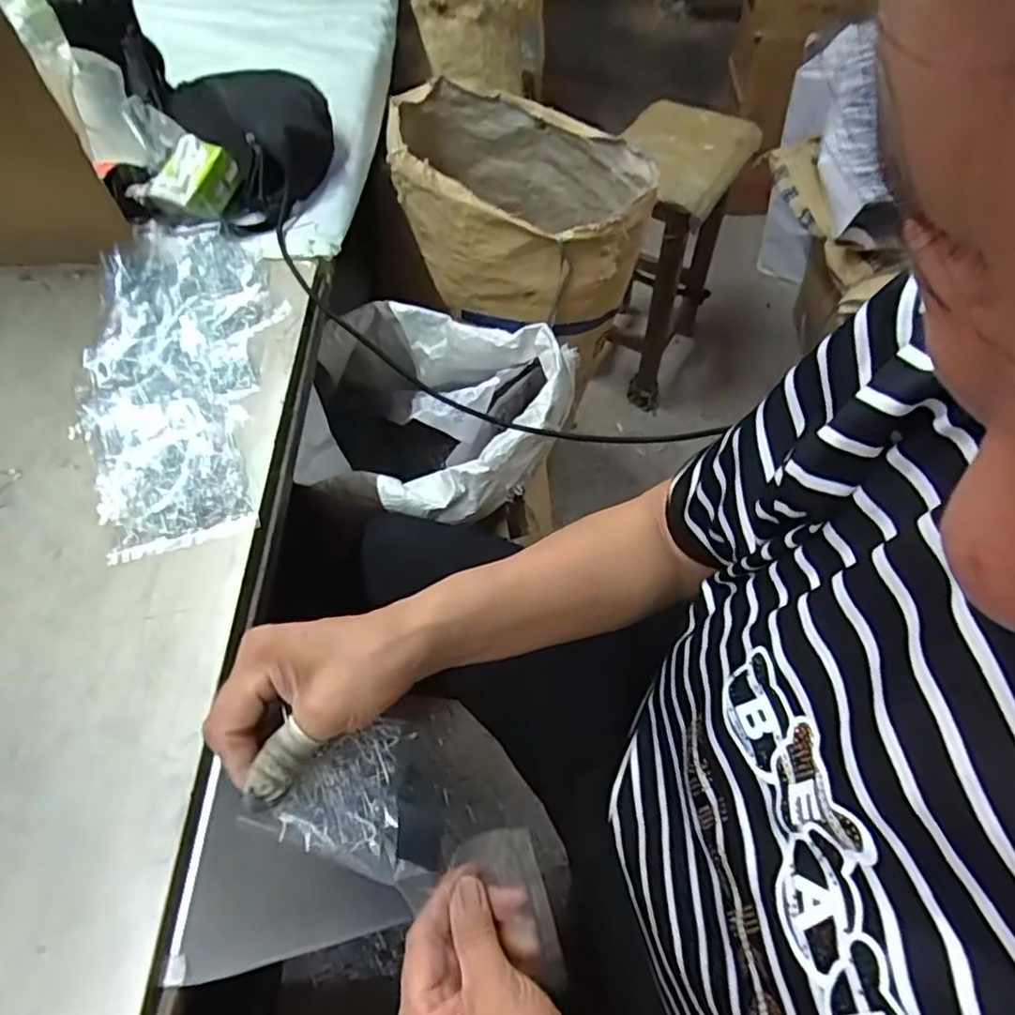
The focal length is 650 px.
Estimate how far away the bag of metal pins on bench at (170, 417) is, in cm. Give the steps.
Opposite edges: (202, 227), (144, 557)
True size ≈ 26.7 cm
Apparent size = sqrt((202 - 144)^2 + (557 - 227)^2) = 335 px
Distance from the camera = focal length * true size / apparent size = 650 * 26.7 / 335 = 51.8 cm
